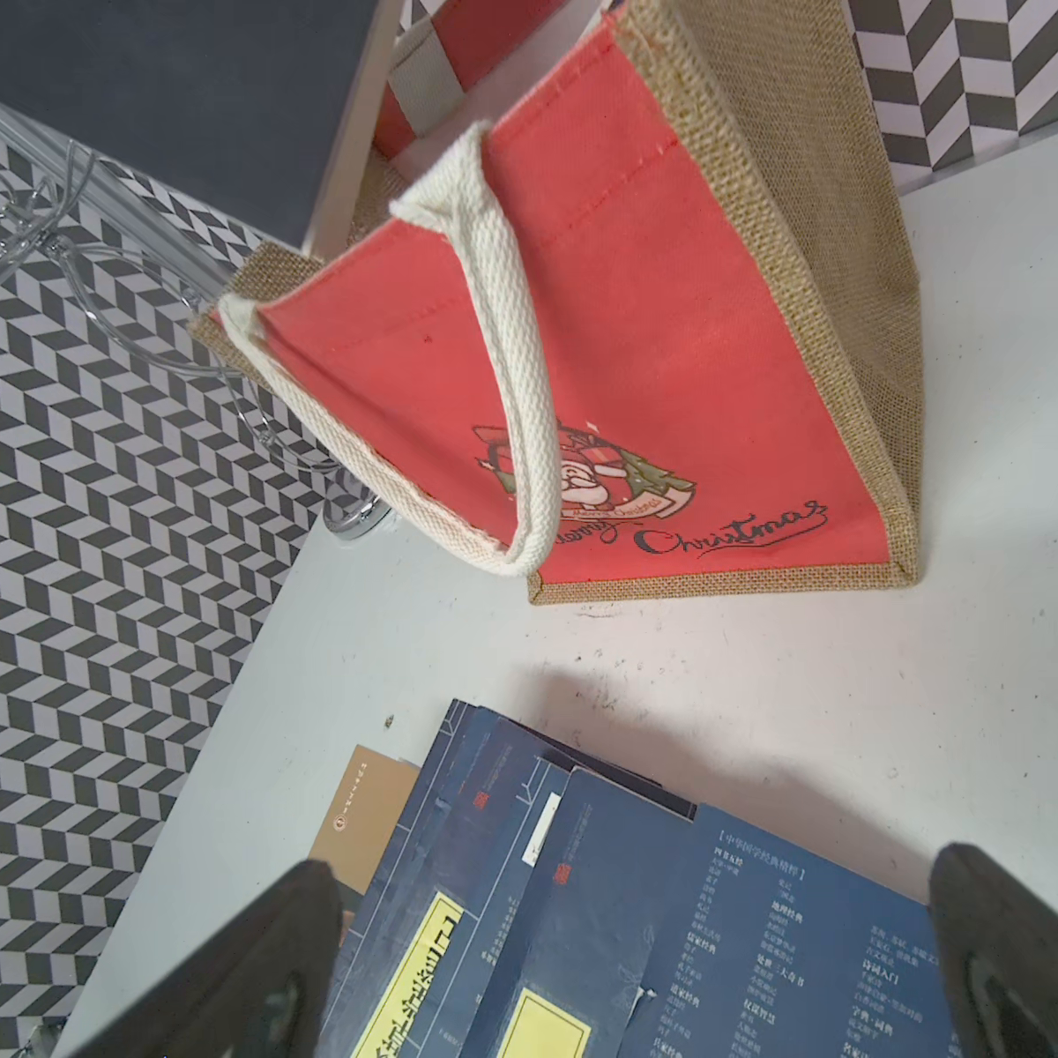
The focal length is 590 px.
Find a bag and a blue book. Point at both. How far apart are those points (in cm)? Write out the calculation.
Bag: pixel (650, 248), depth ≈ 16.7 cm
Blue book: pixel (562, 994), depth ≈ 22.6 cm
Difference across the image ≈ 24.0 cm
Depth difference = 22.6 - 16.7 = 5.9 cm
Distance = √(difference across the image² + depth difference²) = √(24.0² + 5.9²) = 24.7 cm
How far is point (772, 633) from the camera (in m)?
0.304
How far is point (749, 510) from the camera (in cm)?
27.0
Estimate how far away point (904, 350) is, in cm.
29.2
